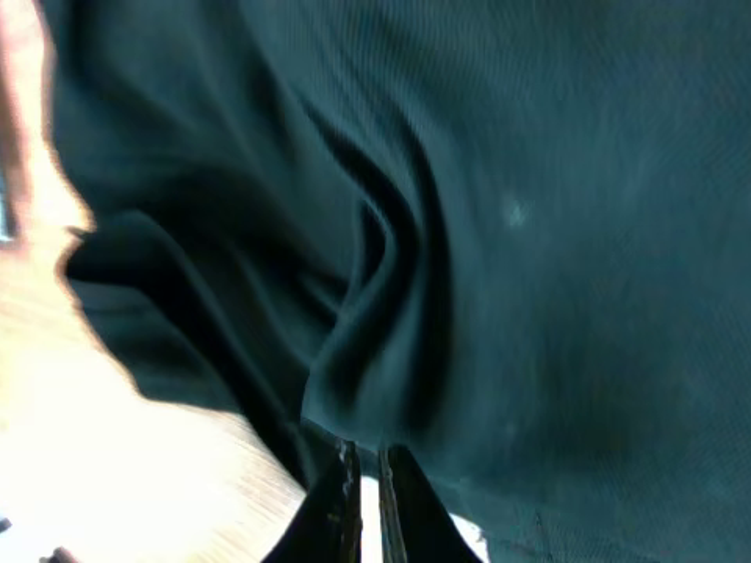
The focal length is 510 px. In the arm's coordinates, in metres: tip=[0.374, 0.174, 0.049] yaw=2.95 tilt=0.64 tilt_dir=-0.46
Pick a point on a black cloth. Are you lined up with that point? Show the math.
Black cloth: at (487, 240)
Where the gripper would land, going straight down: (473, 386)
Error right in the image ≈ 0.002 m
Error up in the image ≈ 0.037 m
Image right, in the arm's axes = (cos(yaw), sin(yaw)) = (cos(2.95), sin(2.95)) = (-0.982, 0.190)
Image up, in the arm's axes = (-sin(yaw), cos(yaw)) = (-0.190, -0.982)
Move = error right × image right + error up × image up = 0.002 × (-0.982, 0.190) + 0.037 × (-0.190, -0.982) = (-0.009, -0.036) m
Goal = tip + move = (0.374, 0.174) + (-0.009, -0.036) = (0.365, 0.138) m
Distance to move = √((-0.009)² + (-0.036)²) = 0.037 m
Lined up (within 0.02 m)? 0.037 ≥ 0.02, so no
